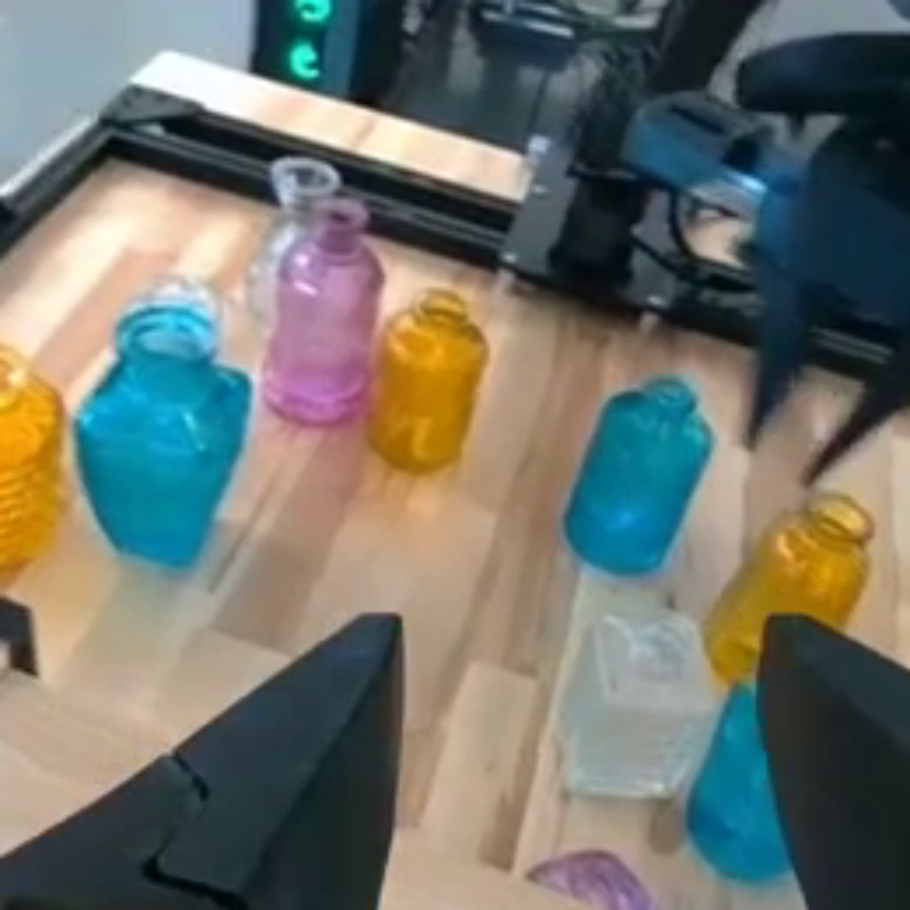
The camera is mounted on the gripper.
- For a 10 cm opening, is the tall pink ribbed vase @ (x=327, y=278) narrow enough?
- Yes.
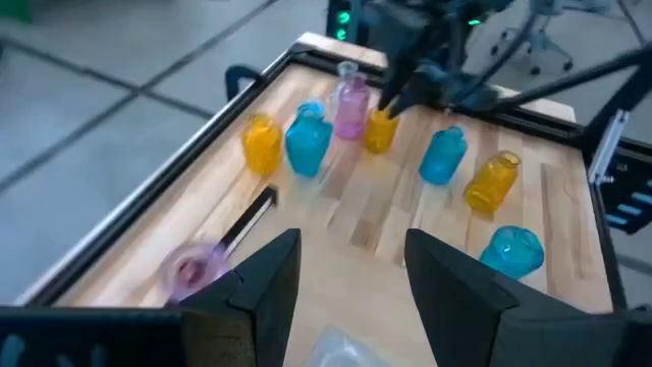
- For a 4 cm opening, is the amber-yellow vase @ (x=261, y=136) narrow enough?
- No.
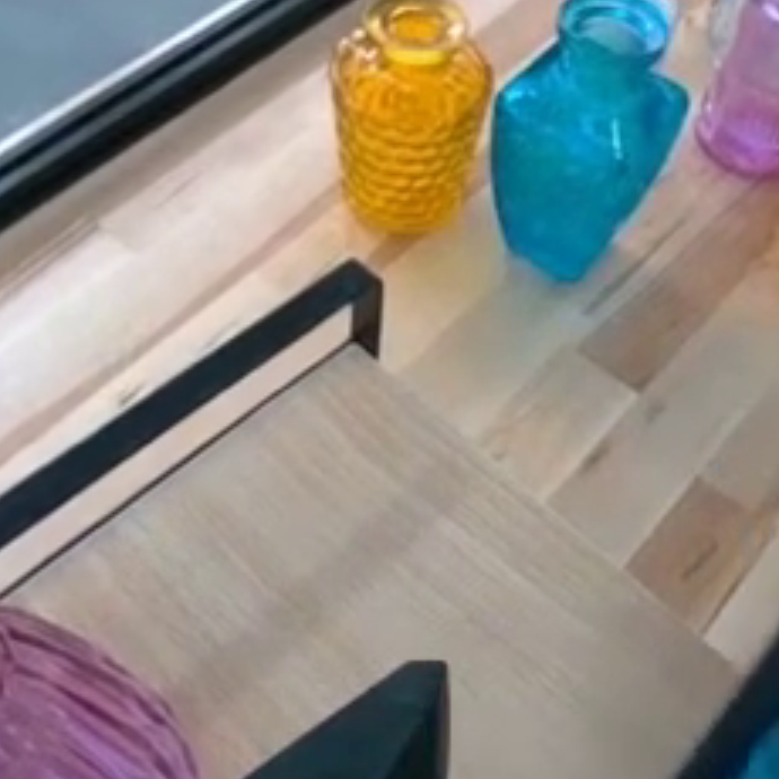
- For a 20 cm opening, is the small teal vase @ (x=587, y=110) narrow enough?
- Yes.
